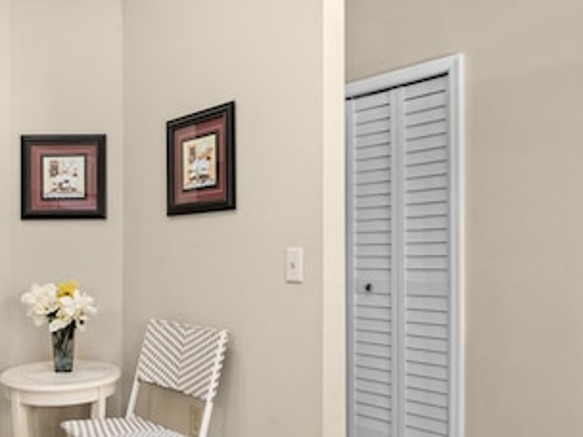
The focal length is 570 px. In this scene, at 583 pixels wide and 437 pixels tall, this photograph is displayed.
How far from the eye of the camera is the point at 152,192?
257 cm

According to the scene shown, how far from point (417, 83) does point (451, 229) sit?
0.78 m

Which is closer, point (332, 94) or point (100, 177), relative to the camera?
point (332, 94)

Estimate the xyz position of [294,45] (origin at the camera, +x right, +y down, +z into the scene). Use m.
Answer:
(-0.01, -0.59, 2.04)

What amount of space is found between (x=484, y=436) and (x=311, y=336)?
1378mm

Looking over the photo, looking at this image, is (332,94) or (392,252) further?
(392,252)

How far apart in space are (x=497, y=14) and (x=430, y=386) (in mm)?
1805

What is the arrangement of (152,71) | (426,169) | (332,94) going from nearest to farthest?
(332,94) < (152,71) < (426,169)

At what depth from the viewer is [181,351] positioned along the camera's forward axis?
221 cm

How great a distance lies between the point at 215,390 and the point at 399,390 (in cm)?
136

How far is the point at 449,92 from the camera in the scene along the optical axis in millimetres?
3009

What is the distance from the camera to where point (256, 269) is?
2113mm

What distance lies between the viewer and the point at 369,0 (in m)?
3.33

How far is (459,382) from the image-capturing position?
289 centimetres

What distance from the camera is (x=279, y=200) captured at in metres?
2.06

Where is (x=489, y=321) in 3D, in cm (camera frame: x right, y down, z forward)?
(90, 49, 283)

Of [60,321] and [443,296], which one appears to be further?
[443,296]

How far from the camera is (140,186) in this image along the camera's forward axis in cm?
262

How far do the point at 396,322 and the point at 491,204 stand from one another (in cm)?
78

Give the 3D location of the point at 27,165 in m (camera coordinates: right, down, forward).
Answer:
(-1.28, -0.26, 2.60)

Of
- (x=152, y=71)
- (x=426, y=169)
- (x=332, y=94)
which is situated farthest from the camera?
(x=426, y=169)

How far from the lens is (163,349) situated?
2280 mm

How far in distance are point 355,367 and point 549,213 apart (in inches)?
50.7
